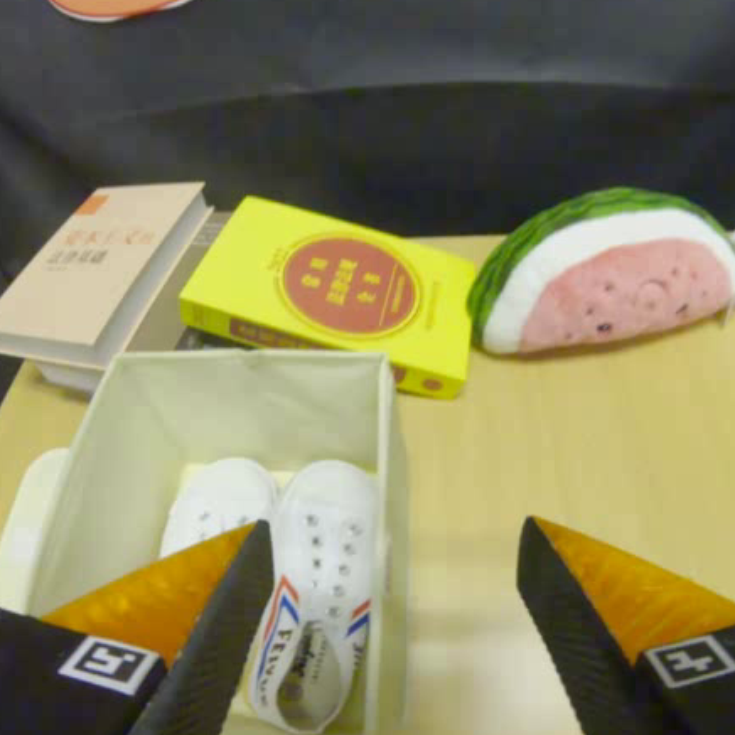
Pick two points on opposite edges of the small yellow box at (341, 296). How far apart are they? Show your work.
True span ≈ 26.7 cm
Opposite edges: (206, 256), (471, 335)
Apparent span = √((471 − 206)² + (335 − 256)²) = 277 px
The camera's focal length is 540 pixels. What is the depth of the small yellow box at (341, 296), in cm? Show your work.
Distance from the camera = focal length × true span ÷ apparent span = 540 × 26.7 ÷ 277 = 52.1 cm
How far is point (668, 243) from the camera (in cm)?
47.8
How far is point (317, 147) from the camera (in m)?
0.652
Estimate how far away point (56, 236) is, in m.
0.539
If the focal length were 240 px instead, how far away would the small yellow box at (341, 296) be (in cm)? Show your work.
Distance from the camera = focal length × true span ÷ apparent span = 240 × 26.7 ÷ 277 = 23.1 cm
